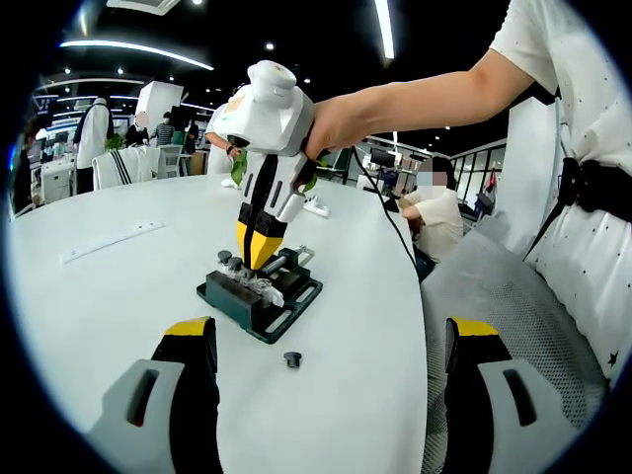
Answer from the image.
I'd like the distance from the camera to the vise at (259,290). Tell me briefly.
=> 22.0 centimetres.
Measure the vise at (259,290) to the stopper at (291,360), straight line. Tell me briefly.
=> It comes to 8.6 centimetres.
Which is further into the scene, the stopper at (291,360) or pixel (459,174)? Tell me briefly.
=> Pixel (459,174) is further.
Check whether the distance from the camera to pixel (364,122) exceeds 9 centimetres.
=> yes
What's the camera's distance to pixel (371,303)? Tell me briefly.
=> Around 32.0 centimetres.
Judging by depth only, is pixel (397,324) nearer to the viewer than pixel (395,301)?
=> yes
